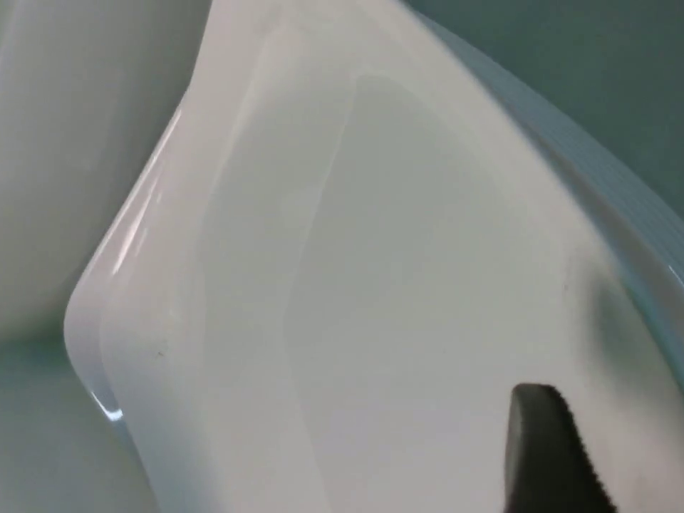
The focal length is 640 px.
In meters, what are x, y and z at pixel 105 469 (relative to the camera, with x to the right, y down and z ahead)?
(-0.111, 0.101, 0.312)

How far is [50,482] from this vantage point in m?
0.30

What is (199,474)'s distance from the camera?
0.30 metres

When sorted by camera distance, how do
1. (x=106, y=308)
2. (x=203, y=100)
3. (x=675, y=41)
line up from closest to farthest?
(x=675, y=41) → (x=203, y=100) → (x=106, y=308)

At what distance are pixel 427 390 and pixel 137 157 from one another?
0.18 m

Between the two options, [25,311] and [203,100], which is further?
[25,311]

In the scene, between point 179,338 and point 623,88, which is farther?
point 179,338

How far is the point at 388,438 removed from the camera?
9.55 inches

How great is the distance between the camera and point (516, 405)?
0.355 ft

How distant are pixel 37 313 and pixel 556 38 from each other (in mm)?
283

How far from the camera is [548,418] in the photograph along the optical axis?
98mm

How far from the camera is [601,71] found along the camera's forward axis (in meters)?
0.24

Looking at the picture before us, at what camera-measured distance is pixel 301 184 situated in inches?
10.29

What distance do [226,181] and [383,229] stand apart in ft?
0.26

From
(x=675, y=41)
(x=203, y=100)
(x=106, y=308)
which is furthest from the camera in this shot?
(x=106, y=308)

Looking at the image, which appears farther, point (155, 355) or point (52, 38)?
point (155, 355)

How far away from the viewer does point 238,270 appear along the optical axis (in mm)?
280

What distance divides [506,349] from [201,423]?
157 mm

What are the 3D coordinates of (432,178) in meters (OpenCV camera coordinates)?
(0.032, -0.027, 0.224)

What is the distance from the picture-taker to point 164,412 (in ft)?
1.02

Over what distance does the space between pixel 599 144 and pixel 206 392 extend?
199 mm

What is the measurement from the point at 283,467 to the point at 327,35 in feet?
0.58

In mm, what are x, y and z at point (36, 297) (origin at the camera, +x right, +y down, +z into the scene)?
(-154, 21, 337)
